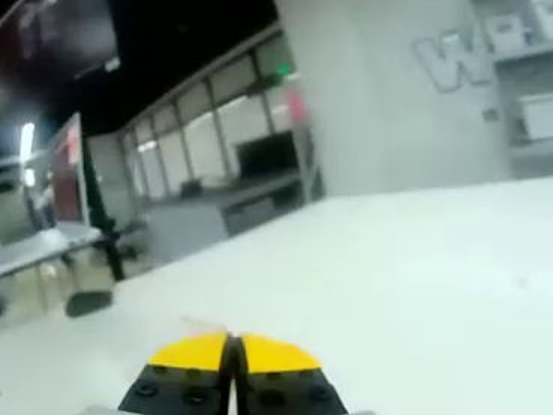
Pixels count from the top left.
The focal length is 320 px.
Relative to the camera, the point at (334, 38) sits at a depth of 9.9 feet.
The estimated depth of the point at (331, 223) from the camera is 2.7 feet.
The point at (0, 111) is at a depth of 1.9 feet.
From the lens, the point at (469, 53) is about 7.4 feet away.
